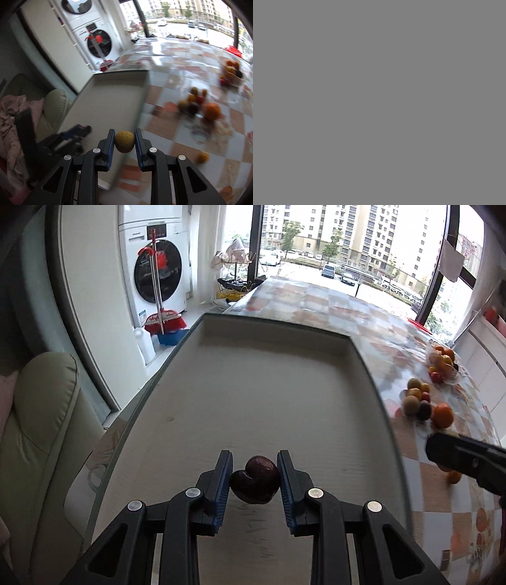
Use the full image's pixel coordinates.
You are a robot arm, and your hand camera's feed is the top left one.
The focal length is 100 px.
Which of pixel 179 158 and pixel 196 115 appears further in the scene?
pixel 196 115

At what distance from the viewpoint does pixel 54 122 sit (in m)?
0.521

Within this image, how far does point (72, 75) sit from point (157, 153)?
98.2 centimetres

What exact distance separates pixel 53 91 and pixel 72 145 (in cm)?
71.3

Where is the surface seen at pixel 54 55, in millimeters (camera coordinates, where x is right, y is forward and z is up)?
(-608, 600, 461)

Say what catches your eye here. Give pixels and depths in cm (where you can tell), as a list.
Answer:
- yellow-brown round fruit (124, 141): 9.9 cm
- large orange (212, 111)
- checkered table (177, 142): 15.1 cm

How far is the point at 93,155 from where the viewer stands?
0.069 metres

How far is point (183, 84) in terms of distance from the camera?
8.54 inches

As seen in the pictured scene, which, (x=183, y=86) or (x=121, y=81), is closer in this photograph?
(x=183, y=86)

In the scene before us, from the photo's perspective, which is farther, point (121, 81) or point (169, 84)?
point (121, 81)

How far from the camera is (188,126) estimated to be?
0.516 ft

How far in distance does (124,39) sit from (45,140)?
6.321 feet

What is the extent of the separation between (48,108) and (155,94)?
0.727 metres

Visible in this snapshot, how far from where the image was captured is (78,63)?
2.665 ft

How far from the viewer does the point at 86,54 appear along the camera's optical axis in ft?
3.711

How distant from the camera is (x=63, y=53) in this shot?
2.132ft

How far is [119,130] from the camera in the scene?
20.0 centimetres

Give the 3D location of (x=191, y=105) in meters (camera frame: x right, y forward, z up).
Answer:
(0.134, 0.162, 0.005)
